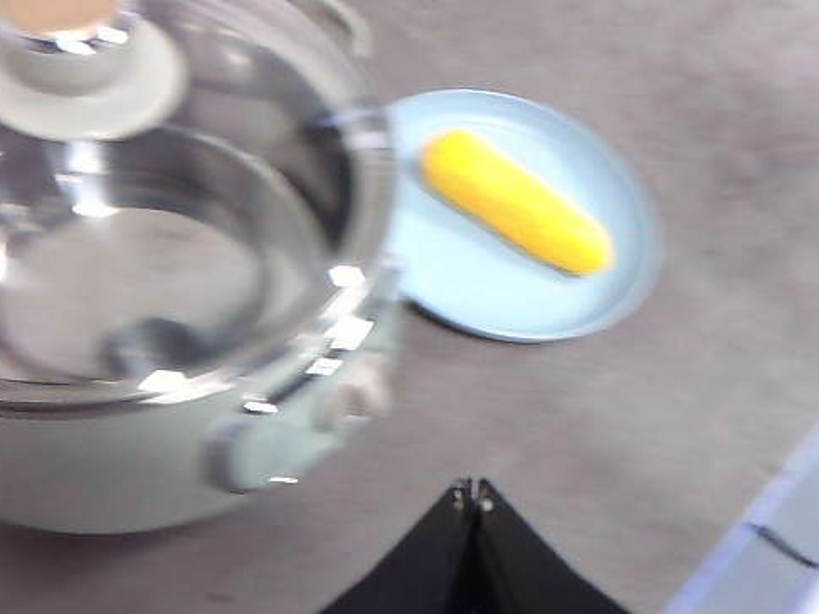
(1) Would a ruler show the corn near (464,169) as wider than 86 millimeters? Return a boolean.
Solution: False
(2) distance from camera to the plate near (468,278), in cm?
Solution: About 46.7 centimeters
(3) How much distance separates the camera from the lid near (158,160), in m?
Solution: About 0.381 meters
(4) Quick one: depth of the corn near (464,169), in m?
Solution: About 0.471 meters
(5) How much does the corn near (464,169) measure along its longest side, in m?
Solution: About 0.136 meters
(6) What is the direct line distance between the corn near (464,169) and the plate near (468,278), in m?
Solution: About 0.068 meters
